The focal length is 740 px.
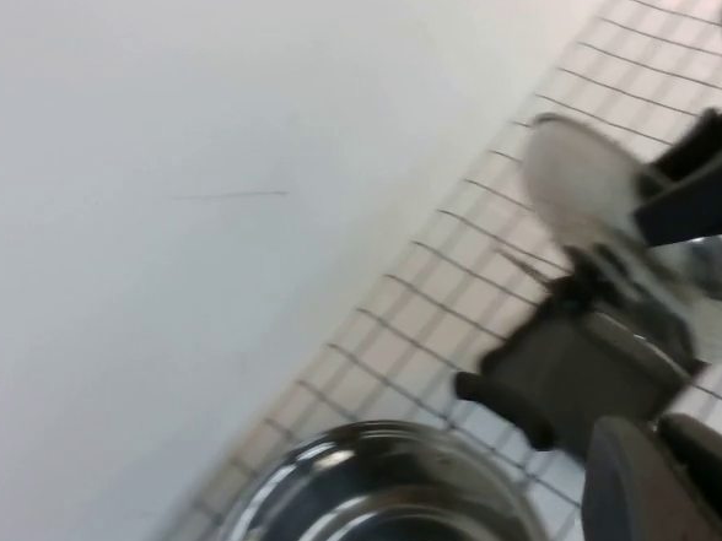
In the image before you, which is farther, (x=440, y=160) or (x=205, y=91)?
(x=440, y=160)

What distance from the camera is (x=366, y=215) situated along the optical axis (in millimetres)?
704

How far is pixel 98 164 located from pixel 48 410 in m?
0.180

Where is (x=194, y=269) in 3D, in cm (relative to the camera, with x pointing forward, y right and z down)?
(55.9, -12.6, -0.1)

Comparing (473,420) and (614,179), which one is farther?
(473,420)

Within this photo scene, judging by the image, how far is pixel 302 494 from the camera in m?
0.576

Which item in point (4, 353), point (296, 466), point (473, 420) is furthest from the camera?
point (473, 420)

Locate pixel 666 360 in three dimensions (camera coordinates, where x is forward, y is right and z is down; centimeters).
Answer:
(65.8, 26.8, 7.9)

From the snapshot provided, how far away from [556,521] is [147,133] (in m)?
0.432

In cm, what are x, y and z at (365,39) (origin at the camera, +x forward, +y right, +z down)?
(59.7, 0.3, -18.4)

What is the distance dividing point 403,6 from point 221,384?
1.162 ft

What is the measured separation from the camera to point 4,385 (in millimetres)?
474

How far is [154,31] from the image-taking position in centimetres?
44.4

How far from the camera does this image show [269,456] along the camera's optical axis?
70.3 centimetres

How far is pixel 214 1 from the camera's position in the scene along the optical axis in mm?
468

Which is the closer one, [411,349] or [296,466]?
[296,466]

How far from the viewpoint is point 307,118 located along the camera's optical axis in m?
0.585

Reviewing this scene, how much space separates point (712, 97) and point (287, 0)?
0.529m

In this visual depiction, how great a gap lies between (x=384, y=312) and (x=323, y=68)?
28.4 centimetres

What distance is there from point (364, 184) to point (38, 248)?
312 millimetres

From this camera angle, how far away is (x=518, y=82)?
2.691 feet

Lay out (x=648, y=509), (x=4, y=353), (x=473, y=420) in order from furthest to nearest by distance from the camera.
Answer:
(x=473, y=420) → (x=4, y=353) → (x=648, y=509)

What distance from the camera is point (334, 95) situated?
597 millimetres
